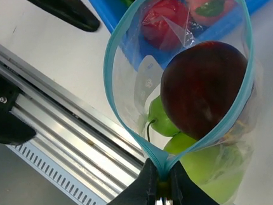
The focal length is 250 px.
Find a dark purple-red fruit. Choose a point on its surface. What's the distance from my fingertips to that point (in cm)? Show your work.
Where the fingertips would meet: at (163, 161), depth ≈ 14.9 cm
Dark purple-red fruit: at (205, 88), depth ≈ 16.8 cm
Forward = object depth - fingertip depth = 16.8 - 14.9 = 1.9 cm
Right of the fingertips ≈ 2.8 cm
Down from the fingertips ≈ -4.7 cm
Distance = sqrt(forward^2 + right^2 + down^2) = sqrt(1.9^2 + 2.8^2 + (-4.7)^2) = 5.8 cm
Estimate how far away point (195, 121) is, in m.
0.17
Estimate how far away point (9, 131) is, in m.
0.12
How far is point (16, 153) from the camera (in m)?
0.51
